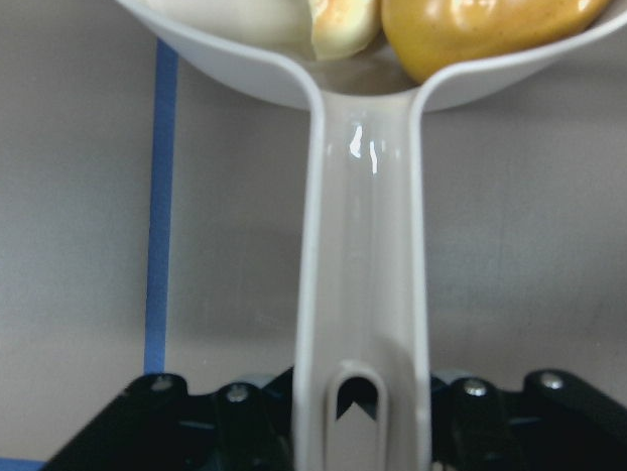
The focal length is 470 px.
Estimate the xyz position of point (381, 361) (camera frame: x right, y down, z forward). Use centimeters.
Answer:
(1.9, 3.5, 13.2)

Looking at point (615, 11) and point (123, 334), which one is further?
point (123, 334)

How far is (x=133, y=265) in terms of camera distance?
216 mm

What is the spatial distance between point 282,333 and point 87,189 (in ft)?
0.362

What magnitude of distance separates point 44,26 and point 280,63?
0.141m

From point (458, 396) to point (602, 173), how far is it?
0.159 metres

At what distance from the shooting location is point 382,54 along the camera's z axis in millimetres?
194

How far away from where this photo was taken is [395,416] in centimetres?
12.3

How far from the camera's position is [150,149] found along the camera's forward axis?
213 mm

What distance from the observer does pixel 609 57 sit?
20.8 cm

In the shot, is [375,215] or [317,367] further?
[375,215]

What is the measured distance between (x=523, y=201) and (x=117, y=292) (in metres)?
0.190

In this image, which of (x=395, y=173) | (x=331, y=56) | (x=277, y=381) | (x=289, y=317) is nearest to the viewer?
(x=277, y=381)

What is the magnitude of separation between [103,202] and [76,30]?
0.076 m

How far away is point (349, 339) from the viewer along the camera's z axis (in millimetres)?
136

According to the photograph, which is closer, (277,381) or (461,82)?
(277,381)

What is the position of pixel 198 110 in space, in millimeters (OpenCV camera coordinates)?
(-51, -56, 211)

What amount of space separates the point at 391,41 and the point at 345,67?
0.91 inches

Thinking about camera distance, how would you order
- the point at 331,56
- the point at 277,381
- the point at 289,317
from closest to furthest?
the point at 277,381, the point at 331,56, the point at 289,317

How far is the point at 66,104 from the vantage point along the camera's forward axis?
0.212 metres

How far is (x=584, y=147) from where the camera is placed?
210 mm

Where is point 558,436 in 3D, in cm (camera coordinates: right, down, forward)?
(5.2, 4.3, 10.0)

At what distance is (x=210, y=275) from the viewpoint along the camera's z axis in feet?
0.708
